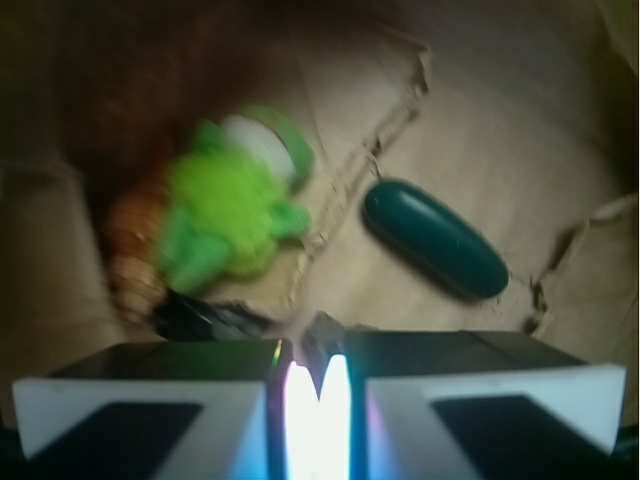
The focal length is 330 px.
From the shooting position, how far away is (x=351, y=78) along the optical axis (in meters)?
0.154

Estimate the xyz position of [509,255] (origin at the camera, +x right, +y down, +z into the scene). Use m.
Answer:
(0.098, 0.005, 0.153)

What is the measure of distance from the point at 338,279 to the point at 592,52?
0.525 ft

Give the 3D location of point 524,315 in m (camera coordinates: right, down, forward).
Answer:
(0.103, 0.033, 0.149)

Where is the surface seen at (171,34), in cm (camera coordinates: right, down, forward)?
(-5.6, -8.9, 13.4)

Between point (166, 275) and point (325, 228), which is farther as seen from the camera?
point (325, 228)

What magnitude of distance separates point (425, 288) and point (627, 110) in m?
0.134

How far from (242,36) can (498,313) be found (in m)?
0.177

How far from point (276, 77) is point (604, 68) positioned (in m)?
0.155

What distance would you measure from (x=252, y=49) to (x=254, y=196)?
87 mm

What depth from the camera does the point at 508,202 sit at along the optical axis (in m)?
0.156

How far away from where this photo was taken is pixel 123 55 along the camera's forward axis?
4.72 inches

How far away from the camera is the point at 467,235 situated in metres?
0.133

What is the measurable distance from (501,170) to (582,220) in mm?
51

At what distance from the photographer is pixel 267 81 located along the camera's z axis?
0.151m

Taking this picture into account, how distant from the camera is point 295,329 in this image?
0.140 m

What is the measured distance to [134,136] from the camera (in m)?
0.138

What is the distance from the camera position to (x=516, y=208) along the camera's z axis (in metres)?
0.156

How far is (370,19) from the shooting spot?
157 millimetres

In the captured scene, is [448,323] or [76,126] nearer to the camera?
[76,126]

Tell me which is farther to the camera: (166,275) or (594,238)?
(594,238)
